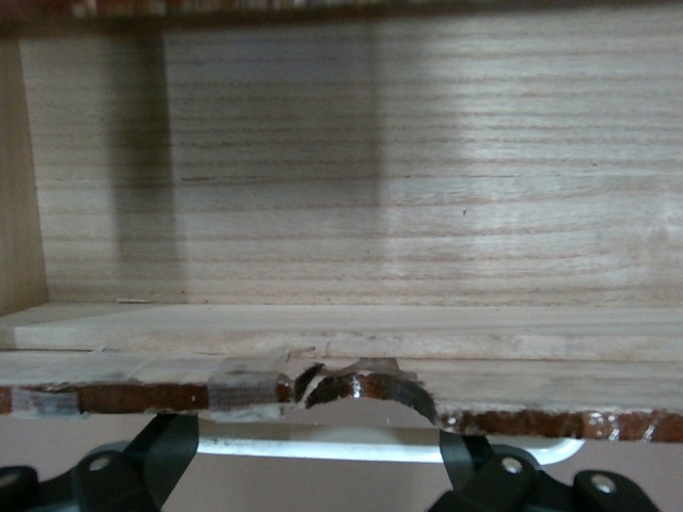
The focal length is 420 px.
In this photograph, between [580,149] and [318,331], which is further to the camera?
[580,149]

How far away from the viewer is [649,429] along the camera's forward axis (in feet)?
0.302

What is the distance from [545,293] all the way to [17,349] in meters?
0.196

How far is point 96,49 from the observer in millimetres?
174

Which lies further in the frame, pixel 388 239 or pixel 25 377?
pixel 388 239

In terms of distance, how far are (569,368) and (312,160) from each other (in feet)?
0.397

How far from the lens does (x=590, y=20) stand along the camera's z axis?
159 millimetres

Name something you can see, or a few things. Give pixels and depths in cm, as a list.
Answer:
- white bar handle (395, 449): 15.6 cm

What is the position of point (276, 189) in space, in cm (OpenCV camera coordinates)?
(-2.9, -3.1, 17.7)

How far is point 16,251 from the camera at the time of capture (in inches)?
6.83

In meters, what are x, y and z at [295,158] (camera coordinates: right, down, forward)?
(-0.021, -0.043, 0.175)

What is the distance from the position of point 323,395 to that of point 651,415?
0.246 feet

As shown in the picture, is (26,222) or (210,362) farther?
(26,222)

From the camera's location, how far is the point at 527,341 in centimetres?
12.6

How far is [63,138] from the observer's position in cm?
18.1

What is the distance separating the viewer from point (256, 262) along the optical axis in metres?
0.181

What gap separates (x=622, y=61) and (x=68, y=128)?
0.760ft

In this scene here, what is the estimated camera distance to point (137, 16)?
170 millimetres
